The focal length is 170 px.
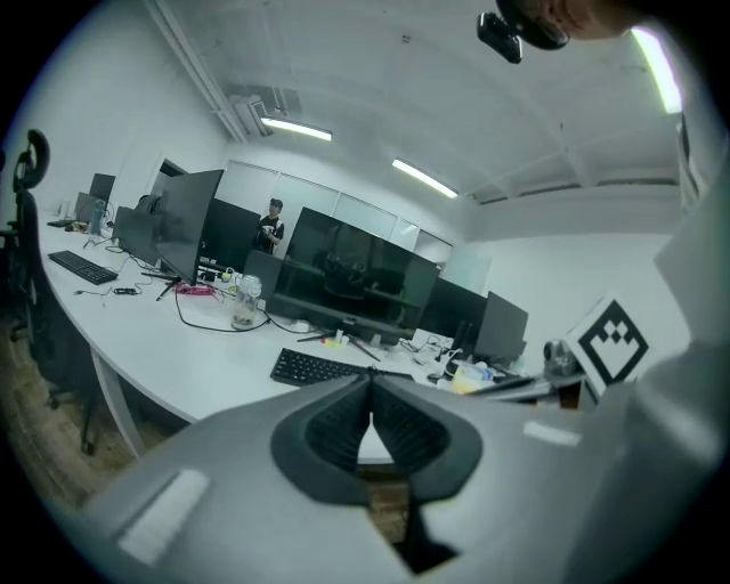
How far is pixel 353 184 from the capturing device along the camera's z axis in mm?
2875

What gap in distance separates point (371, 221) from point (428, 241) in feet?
4.234

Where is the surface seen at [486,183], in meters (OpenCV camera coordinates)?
(1.976, -1.811, 2.258)

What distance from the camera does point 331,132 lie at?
1.921 meters

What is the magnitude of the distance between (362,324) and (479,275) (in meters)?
3.037

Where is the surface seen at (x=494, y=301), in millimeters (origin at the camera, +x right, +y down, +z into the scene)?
(721, 60, 854)

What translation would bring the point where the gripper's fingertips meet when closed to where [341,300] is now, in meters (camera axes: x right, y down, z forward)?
(-0.110, -0.017, 0.549)

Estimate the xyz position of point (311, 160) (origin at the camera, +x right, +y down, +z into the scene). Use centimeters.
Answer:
(-103.3, -242.0, 264.0)

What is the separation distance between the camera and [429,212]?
10.676 feet

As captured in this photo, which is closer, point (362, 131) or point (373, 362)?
point (373, 362)

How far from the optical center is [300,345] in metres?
0.573

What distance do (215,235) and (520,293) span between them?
11.335 ft

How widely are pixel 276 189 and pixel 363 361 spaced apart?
3.302 m

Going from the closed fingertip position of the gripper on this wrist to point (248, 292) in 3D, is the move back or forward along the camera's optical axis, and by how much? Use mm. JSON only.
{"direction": "forward", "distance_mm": 373}

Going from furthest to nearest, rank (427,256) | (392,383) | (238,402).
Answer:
(427,256) → (238,402) → (392,383)

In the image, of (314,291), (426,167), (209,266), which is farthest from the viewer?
(426,167)

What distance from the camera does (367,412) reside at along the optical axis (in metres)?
0.100

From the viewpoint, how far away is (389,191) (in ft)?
9.927

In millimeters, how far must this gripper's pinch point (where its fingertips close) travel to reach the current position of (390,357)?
687

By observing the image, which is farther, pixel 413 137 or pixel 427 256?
pixel 427 256

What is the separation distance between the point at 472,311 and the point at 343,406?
133.8cm

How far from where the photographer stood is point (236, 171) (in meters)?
2.352

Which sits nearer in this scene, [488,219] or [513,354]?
[513,354]

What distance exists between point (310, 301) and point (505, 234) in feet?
11.495

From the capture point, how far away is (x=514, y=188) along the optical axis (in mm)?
2274

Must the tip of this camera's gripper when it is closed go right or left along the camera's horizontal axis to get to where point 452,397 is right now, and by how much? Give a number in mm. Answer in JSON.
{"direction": "right", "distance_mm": 33}

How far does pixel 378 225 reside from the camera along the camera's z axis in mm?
3112
